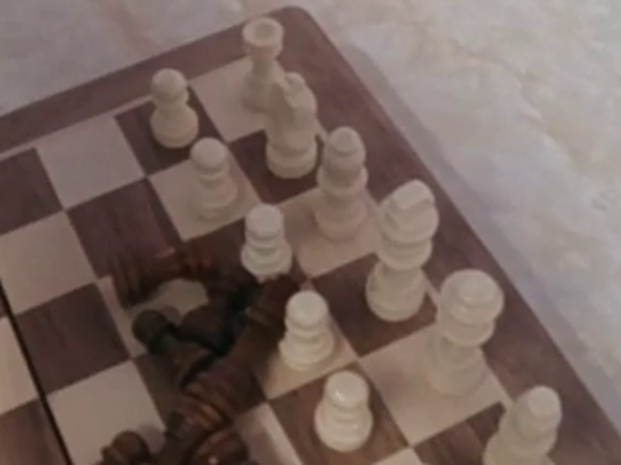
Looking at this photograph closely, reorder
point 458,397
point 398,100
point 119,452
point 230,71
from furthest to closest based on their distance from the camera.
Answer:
point 398,100, point 230,71, point 458,397, point 119,452

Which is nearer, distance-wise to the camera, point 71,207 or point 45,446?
point 45,446

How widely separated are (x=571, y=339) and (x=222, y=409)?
0.408ft

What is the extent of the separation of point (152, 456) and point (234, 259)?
0.234 feet

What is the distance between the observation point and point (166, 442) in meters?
0.265

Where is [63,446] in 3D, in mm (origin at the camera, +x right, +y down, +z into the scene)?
(-71, 62, 277)

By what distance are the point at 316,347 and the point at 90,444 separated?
70 millimetres

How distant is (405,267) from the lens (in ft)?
0.901

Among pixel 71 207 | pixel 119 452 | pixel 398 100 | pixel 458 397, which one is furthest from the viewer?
pixel 398 100

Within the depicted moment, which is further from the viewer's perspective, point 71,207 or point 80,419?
point 71,207

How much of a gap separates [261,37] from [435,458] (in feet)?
0.478

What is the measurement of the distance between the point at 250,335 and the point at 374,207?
66 mm

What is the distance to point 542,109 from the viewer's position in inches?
14.90

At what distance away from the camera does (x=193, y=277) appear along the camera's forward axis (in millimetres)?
300

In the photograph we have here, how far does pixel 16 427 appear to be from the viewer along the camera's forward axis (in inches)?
10.95

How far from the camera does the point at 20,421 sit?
27.9 cm

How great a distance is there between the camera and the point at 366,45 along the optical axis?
0.397m

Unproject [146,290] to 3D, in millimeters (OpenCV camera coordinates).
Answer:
(-49, 18, 294)

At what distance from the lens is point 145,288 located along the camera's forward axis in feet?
0.962

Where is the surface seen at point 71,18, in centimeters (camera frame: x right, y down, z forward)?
(-10.1, -9.1, 40.8)

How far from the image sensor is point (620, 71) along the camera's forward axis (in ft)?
1.279

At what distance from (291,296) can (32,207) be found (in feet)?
0.316
